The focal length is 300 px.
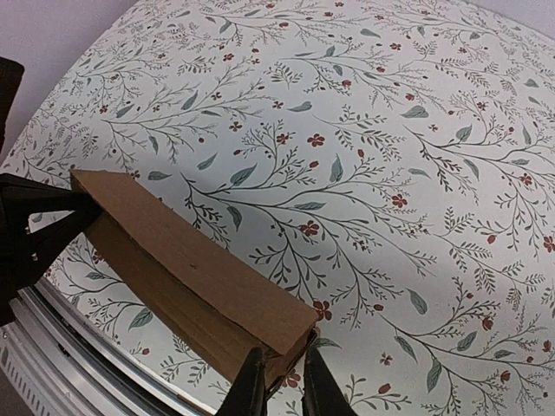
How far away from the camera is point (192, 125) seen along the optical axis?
33.6cm

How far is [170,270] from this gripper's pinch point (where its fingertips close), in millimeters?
70

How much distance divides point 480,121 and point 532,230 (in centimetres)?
13.9

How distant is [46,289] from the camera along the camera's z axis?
28.0 cm

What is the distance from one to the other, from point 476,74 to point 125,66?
54.9cm

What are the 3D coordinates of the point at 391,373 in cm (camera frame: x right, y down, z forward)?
(9.2, 13.7, 20.4)

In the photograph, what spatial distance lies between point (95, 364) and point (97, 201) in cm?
20.2

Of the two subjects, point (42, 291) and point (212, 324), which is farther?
point (42, 291)

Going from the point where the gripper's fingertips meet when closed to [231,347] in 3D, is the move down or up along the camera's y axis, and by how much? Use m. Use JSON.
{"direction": "down", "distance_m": 0.025}

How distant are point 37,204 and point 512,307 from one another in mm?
383

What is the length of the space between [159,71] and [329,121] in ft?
0.91

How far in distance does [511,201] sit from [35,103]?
0.82 metres

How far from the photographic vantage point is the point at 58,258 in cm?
29.3

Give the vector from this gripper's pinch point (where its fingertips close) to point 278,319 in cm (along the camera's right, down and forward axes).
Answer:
(-0.1, 0.1, 4.0)

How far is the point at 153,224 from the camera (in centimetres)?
16.2

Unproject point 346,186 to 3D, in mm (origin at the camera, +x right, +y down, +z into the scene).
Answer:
(64, -18, 275)

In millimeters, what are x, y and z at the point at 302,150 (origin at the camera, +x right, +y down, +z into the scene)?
(24, -57, 298)

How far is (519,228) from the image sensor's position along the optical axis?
22.9cm

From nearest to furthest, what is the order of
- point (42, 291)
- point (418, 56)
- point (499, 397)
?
point (499, 397) → point (42, 291) → point (418, 56)

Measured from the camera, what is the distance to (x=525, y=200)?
0.781 ft

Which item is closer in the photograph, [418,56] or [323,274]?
[323,274]

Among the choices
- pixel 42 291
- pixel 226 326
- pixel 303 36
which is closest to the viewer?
pixel 226 326

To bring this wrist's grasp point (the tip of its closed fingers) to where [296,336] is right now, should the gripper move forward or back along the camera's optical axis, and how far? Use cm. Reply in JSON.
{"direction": "forward", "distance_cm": 3.3}

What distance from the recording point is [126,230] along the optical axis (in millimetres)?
146

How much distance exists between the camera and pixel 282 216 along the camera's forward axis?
0.27 meters

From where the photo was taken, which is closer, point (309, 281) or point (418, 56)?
point (309, 281)

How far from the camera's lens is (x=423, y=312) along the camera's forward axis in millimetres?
219
